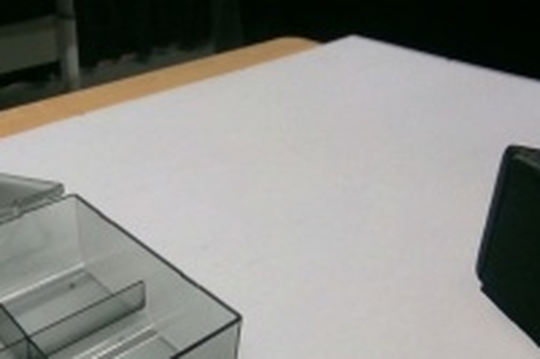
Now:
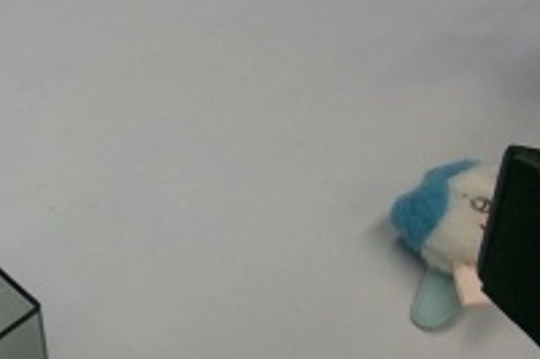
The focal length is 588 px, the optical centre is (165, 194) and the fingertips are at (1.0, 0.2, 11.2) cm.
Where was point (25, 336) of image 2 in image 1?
[219, 345]
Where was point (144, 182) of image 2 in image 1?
[293, 248]
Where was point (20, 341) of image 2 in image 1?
[212, 351]
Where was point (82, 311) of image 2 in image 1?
[250, 343]
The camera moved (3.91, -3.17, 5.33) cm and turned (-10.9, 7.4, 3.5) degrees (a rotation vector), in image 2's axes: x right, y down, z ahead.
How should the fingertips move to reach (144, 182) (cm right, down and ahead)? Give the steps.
Match in image 1: (293, 248)
Lens distortion: small
With the camera's turn undone = (293, 248) rotated by (10.9, -7.4, -3.5) degrees = (215, 130)
Parallax in x = 215 - 144 = 71 px
Pixels from centre = 215 - 165 = 50 px
Depth = (focal length × move right - pixels from centre × move ahead) / parallax = (588 × 3.91 - 50 × 5.33) / 71 = (2299.08 - 266.5) / 71 = 2032.58 / 71 = 28.6 cm
Right of the camera = (x - centre x) × depth / focal length = (144 - 165) × 28.6 / 588 = -1.0 cm
Down from the camera = (y - centre y) × depth / focal length = (182 - 194) × 28.6 / 588 = -0.6 cm
Offset = (right, down, depth) - fingertips = (-1.0, -0.6, 28.6) - (1.0, 0.2, 11.2) = (-2.0, -0.8, 17.4) cm
Between the fingers? no
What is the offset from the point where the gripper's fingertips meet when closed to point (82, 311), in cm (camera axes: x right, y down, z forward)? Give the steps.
Match in image 1: (250, 343)
Lens distortion: small
With the camera's turn undone = (250, 343) rotated by (10.9, -7.4, -3.5) degrees = (177, 224)
Parallax in x = 177 - 82 = 95 px
Pixels from centre = 177 - 165 = 12 px
Depth = (focal length × move right - pixels from centre × move ahead) / parallax = (588 × 3.91 - 12 × 5.33) / 95 = (2299.08 - 63.96) / 95 = 2235.12 / 95 = 23.5 cm
Right of the camera = (x - centre x) × depth / focal length = (82 - 165) × 23.5 / 588 = -3.3 cm
Down from the camera = (y - centre y) × depth / focal length = (311 - 194) × 23.5 / 588 = 4.7 cm
Offset = (right, down, depth) - fingertips = (-3.3, 4.7, 23.5) - (1.0, 0.2, 11.2) = (-4.3, 4.5, 12.3) cm
Between the fingers? no
